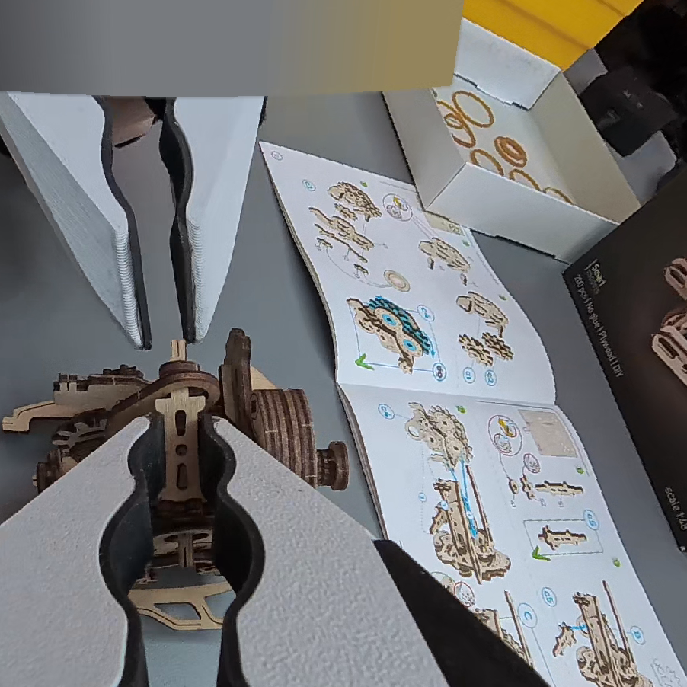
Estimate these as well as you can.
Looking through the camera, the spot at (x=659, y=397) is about 37 centimetres away.
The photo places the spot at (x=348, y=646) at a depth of 7 centimetres.
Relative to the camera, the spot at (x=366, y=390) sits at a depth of 28 centimetres.
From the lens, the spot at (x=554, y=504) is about 30 centimetres away.
